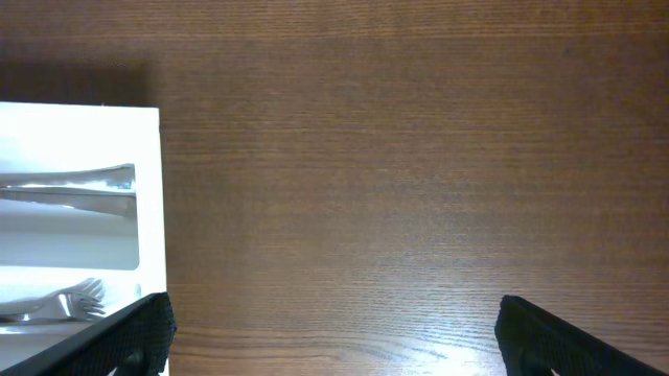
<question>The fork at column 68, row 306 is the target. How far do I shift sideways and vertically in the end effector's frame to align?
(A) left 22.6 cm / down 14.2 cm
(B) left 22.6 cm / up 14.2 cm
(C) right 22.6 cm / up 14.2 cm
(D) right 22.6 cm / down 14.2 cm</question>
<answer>A</answer>
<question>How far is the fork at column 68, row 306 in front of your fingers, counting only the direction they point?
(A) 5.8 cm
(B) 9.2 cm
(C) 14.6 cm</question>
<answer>C</answer>
